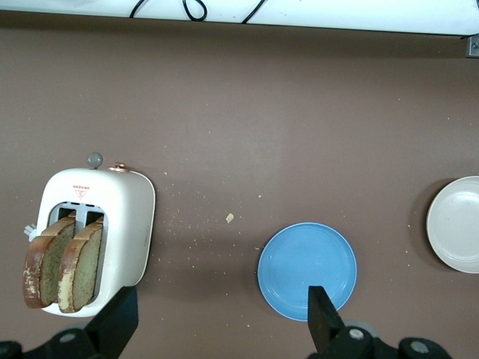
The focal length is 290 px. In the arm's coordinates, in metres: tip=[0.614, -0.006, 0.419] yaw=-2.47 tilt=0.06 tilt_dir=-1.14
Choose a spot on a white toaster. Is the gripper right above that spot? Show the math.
White toaster: at (117, 194)
Where the gripper would land: (234, 207)
Offset right in the picture ≈ -0.171 m
Offset up in the picture ≈ 0.041 m
Picture right, in the arm's axes = (cos(yaw), sin(yaw)) = (cos(-2.47), sin(-2.47)) = (-0.783, -0.622)
Picture up, in the arm's axes = (-sin(yaw), cos(yaw)) = (0.622, -0.783)
Move = offset right · picture right + offset up · picture up = -0.171 · (-0.783, -0.622) + 0.041 · (0.622, -0.783) = (0.159, 0.074) m
Target = tip + move = (0.614, -0.006) + (0.159, 0.074) = (0.773, 0.068) m
Length of the move = √(0.159² + 0.074²) = 0.175 m
Lined up (within 0.02 m)? 0.175 ≥ 0.02, so no
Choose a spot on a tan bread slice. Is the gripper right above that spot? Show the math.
Tan bread slice: at (77, 277)
Where the gripper would land: (234, 207)
Offset right in the picture ≈ -0.199 m
Offset up in the picture ≈ -0.060 m
Picture right, in the arm's axes = (cos(yaw), sin(yaw)) = (cos(-2.47), sin(-2.47)) = (-0.783, -0.622)
Picture up, in the arm's axes = (-sin(yaw), cos(yaw)) = (0.622, -0.783)
Move = offset right · picture right + offset up · picture up = -0.199 · (-0.783, -0.622) + (-0.060) · (0.622, -0.783) = (0.118, 0.171) m
Target = tip + move = (0.614, -0.006) + (0.118, 0.171) = (0.732, 0.165) m
Length of the move = √(0.118² + 0.171²) = 0.208 m
Lined up (within 0.02 m)? 0.208 ≥ 0.02, so no
